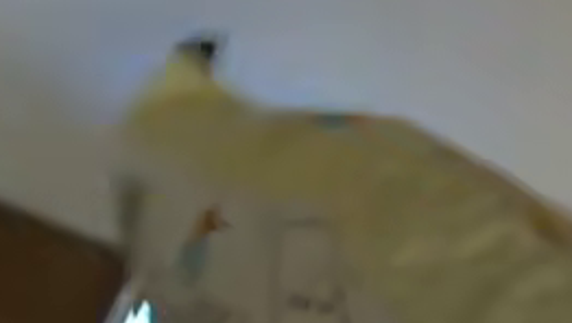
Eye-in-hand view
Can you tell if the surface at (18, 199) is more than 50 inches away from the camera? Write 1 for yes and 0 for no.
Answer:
0
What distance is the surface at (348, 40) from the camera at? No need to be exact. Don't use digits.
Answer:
fifteen inches
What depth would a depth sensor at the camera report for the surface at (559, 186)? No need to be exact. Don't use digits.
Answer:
fourteen inches
